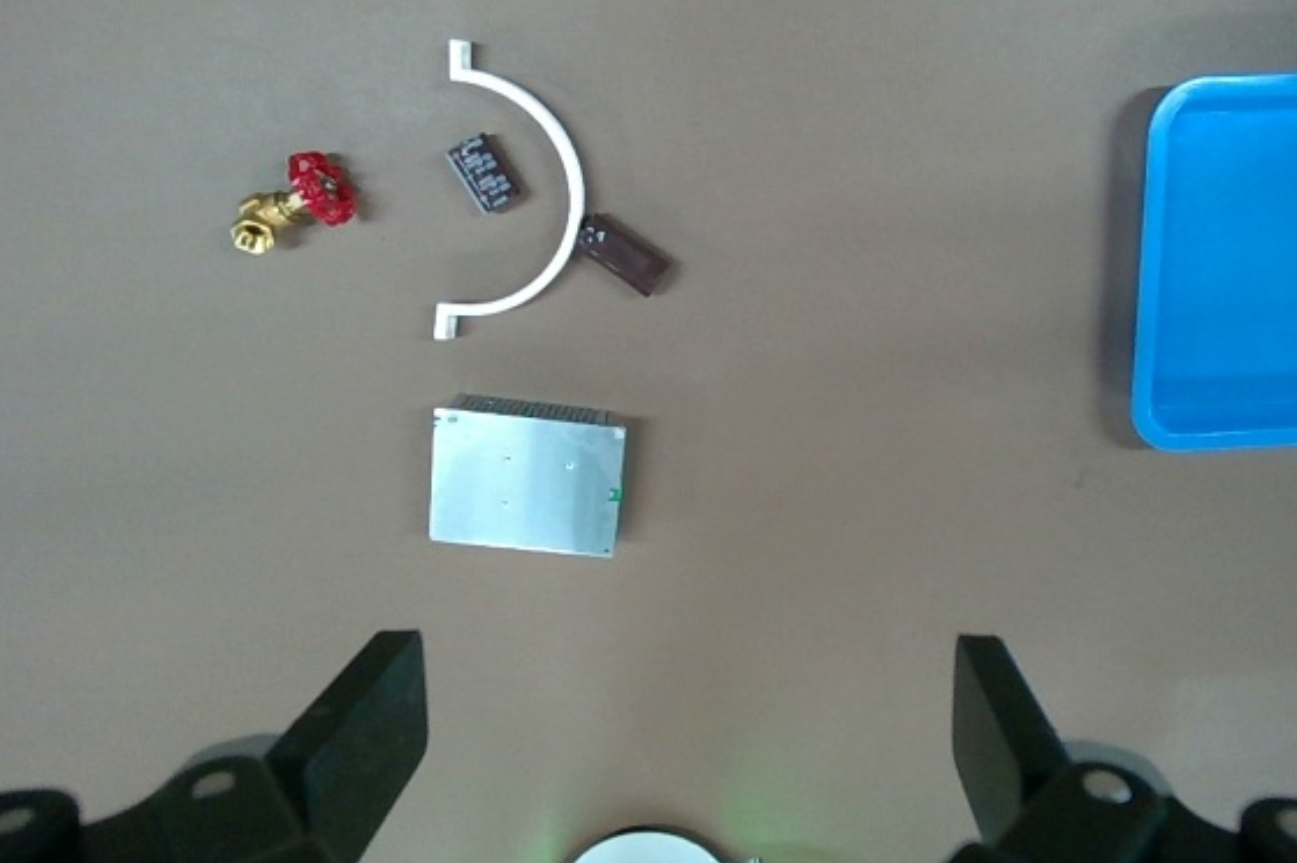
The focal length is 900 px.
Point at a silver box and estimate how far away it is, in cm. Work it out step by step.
Pixel: (530, 474)
Opposite edges: (432, 466), (623, 484)
Apparent size = sqrt((623 - 432)^2 + (484 - 466)^2) = 192 px
Physical size ≈ 13.2 cm
Depth = focal length * physical size / apparent size = 900 * 13.2 / 192 = 61.9 cm
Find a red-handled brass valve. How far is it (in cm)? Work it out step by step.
Pixel: (323, 196)
Opposite edges: (237, 219), (346, 178)
Apparent size = sqrt((346 - 237)^2 + (219 - 178)^2) = 116 px
Physical size ≈ 7.3 cm
Depth = focal length * physical size / apparent size = 900 * 7.3 / 116 = 56.6 cm
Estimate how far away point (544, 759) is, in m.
0.716
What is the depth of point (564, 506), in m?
0.627
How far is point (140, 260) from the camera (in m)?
0.613
